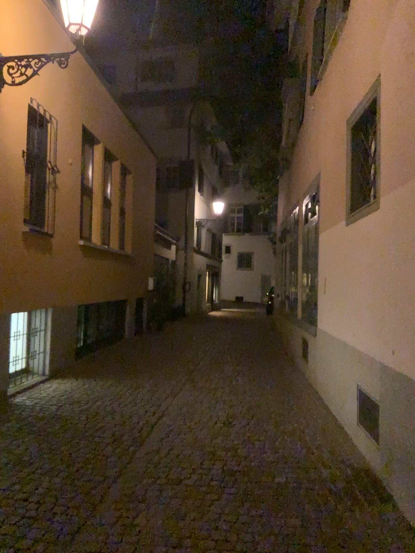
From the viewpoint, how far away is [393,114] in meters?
3.43

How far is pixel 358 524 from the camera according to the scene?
9.39ft

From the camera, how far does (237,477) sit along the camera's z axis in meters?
3.55

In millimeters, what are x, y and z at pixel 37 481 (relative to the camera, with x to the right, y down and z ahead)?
(-1244, 1548, 3389)

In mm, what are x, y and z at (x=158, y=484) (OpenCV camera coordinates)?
(-363, 1584, 3434)

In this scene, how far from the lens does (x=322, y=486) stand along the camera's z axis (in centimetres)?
339

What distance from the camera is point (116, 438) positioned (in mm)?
4336

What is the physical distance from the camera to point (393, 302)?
3256 millimetres

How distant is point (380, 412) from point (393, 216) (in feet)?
4.91

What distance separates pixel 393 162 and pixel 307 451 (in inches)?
99.5

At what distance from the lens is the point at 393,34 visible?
3396mm

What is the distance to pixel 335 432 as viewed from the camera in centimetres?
458

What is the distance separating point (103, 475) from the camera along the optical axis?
11.7 ft

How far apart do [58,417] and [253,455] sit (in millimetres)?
2114

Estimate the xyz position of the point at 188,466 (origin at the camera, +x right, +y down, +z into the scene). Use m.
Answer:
(-0.15, 1.59, 3.75)
